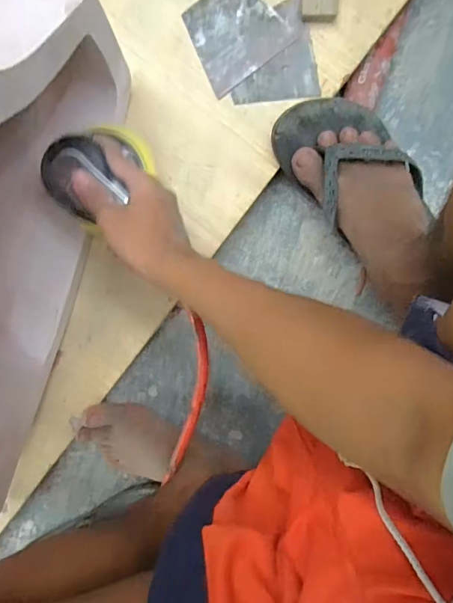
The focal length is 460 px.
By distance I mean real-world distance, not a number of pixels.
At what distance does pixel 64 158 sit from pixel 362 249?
32.2 centimetres

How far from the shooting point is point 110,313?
1.851ft

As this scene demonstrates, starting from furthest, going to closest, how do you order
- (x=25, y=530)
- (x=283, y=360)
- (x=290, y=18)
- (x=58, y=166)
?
(x=25, y=530) → (x=290, y=18) → (x=58, y=166) → (x=283, y=360)

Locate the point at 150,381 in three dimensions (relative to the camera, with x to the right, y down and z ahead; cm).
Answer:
(-10.5, 11.0, 62.5)

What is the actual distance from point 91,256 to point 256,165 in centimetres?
22.7

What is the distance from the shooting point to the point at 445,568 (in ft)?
0.89

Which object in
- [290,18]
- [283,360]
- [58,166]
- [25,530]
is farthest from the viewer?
[25,530]

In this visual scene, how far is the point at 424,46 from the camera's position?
536 millimetres

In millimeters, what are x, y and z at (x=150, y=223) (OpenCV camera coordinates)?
(-67, -69, 400)

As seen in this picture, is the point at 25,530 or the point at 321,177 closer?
the point at 321,177

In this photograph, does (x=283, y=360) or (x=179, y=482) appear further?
(x=179, y=482)

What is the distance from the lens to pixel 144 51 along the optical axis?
1.729 feet

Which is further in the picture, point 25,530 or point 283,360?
point 25,530

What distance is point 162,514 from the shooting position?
1.533ft

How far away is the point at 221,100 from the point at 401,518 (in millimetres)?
453

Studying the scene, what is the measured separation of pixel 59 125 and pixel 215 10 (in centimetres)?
21.5

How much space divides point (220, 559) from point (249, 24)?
532 mm

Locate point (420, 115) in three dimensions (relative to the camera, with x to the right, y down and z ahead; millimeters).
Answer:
(232, -222, 545)

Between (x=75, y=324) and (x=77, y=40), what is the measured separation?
1.065ft

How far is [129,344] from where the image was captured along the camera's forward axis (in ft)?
1.89

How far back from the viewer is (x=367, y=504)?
32.5cm

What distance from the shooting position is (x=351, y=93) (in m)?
0.52

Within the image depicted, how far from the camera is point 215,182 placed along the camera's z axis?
1.771 feet
